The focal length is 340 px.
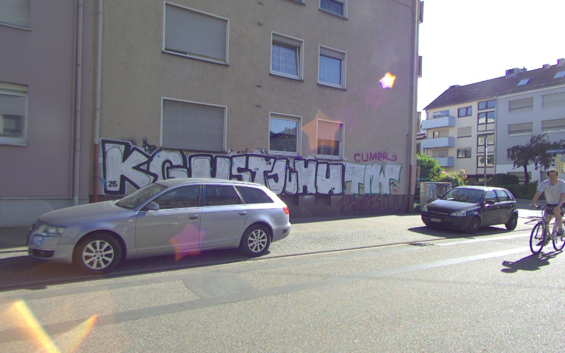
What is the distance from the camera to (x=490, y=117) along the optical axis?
4833cm

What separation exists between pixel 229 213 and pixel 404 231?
596 cm

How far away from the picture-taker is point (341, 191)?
13836 millimetres

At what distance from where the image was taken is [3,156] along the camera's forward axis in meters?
7.99

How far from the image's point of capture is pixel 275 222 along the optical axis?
717 centimetres

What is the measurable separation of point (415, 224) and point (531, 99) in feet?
130

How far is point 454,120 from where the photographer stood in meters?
48.8

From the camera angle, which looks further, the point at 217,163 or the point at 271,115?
the point at 271,115

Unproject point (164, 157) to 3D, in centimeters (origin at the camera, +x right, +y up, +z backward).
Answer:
(-355, 55, -1008)

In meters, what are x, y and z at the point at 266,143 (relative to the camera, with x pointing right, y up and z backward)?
(-0.57, 1.12, -11.91)

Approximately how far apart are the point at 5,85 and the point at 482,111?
172ft

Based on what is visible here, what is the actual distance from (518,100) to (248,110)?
4315cm

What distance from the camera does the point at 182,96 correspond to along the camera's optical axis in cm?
1033

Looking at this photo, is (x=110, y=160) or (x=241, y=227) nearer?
(x=241, y=227)

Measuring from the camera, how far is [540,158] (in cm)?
3278

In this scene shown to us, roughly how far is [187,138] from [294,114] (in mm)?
4111

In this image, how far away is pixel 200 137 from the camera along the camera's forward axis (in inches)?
423

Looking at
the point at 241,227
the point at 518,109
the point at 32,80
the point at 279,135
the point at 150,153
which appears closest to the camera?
the point at 241,227

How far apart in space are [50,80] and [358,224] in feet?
31.3

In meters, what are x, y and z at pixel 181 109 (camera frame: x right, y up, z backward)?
(-3.12, 1.98, -10.42)

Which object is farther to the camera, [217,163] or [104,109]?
[217,163]

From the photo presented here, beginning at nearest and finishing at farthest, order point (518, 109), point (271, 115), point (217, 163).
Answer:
1. point (217, 163)
2. point (271, 115)
3. point (518, 109)

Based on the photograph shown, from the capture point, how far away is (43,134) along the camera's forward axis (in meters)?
8.38
